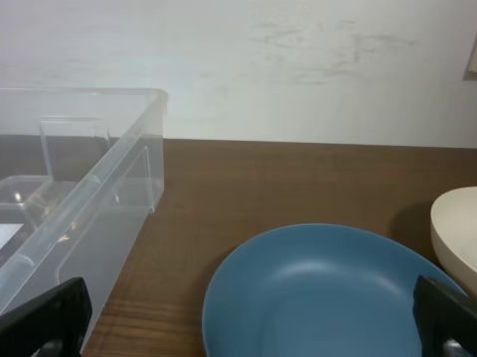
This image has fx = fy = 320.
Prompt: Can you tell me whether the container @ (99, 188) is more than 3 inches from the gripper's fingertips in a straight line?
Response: Yes.

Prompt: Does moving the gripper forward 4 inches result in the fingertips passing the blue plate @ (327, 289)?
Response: No.

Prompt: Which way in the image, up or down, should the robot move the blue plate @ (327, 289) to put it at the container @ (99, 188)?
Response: up

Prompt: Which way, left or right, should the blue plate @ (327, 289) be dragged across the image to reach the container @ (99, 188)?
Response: left

